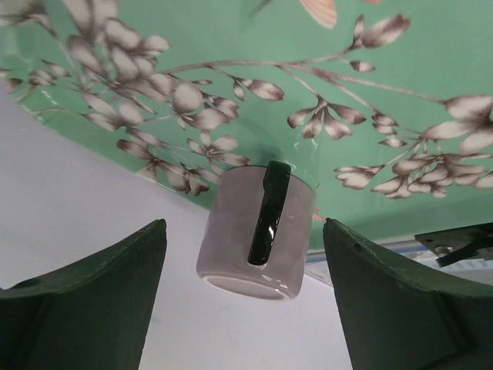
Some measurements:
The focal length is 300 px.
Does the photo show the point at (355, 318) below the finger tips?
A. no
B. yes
B. yes

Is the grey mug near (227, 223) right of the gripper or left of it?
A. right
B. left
B. left

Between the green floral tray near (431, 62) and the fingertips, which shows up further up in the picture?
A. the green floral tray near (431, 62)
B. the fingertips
A. the green floral tray near (431, 62)

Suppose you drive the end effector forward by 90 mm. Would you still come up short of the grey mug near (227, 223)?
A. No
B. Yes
A. No

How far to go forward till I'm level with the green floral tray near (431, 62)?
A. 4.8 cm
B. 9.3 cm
A. 4.8 cm

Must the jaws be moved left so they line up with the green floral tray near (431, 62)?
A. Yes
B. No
B. No

